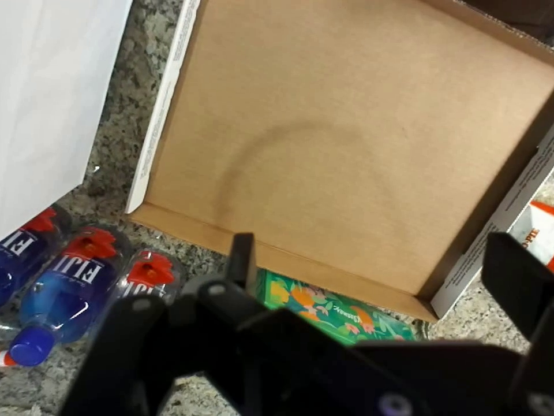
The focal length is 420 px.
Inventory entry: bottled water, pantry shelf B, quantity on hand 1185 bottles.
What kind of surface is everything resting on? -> A speckled stone-look countertop
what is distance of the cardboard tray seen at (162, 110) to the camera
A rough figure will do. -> about 43 cm
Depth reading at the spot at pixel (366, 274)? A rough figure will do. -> about 53 cm
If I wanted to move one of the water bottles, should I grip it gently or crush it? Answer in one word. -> Gently
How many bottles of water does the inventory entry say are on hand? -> The entry lists 1185 bottles on hand.
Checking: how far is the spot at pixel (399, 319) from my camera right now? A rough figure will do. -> about 55 cm
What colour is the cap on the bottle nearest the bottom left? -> The cap is blue.
